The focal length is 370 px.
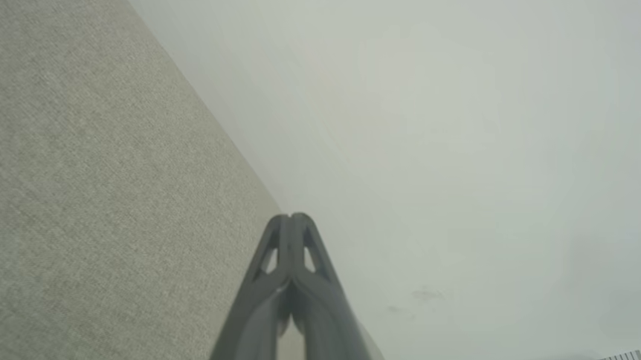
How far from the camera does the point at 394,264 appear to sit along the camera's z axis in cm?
83.0

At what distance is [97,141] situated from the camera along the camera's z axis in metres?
0.22

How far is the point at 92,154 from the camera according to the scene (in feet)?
0.69

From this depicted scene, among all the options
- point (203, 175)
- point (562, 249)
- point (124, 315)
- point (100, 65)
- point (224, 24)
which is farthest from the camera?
point (562, 249)

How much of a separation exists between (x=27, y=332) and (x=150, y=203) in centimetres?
11.0

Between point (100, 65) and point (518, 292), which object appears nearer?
point (100, 65)

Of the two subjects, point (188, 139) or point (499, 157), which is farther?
point (499, 157)

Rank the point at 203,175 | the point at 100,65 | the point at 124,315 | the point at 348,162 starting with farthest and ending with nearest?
the point at 348,162, the point at 203,175, the point at 100,65, the point at 124,315

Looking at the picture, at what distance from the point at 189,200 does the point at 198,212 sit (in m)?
0.01

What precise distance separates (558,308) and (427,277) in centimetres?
37.5

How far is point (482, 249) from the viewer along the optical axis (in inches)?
31.94

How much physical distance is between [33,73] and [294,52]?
1.391 ft

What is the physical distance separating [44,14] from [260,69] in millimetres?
381

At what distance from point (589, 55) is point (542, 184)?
246mm

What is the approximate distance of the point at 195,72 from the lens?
58.8 centimetres

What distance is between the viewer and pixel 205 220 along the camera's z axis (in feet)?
0.95

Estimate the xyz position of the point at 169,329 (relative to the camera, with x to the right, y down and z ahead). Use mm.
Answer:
(-90, 90, 209)

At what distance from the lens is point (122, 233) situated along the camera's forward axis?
8.14 inches

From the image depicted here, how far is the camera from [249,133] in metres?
0.65

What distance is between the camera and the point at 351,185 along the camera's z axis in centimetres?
71.1

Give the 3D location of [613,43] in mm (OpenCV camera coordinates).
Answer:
(465, -218, 591)

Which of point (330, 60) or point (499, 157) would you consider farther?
point (499, 157)

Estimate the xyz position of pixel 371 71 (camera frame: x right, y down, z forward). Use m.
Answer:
(0.082, -0.175, 0.600)
